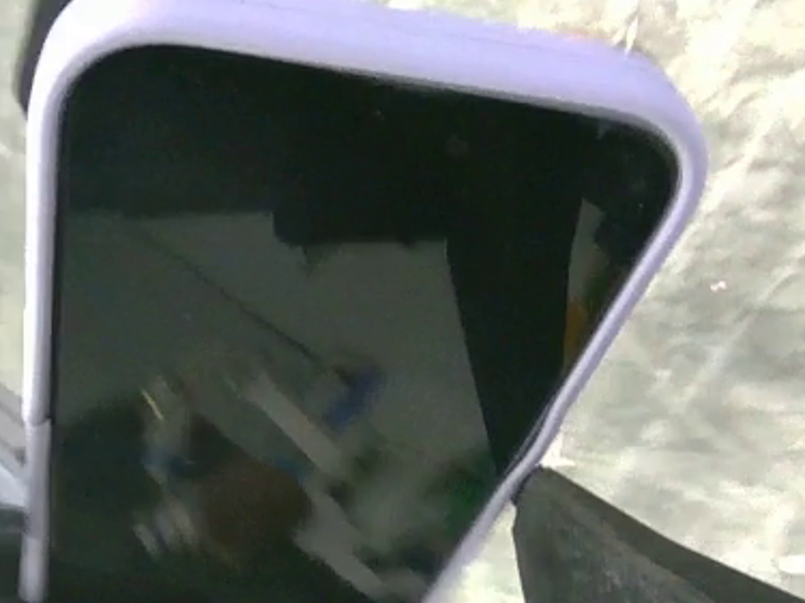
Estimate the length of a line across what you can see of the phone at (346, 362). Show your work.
Actual size ≈ 7.2 cm
Edge pixels: (28, 307), (572, 401)
Size in pixels = √((572 - 28)² + (401 - 307)²) = 552 px
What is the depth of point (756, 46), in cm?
25.0
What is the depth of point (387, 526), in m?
0.148
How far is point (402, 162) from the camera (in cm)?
9.8
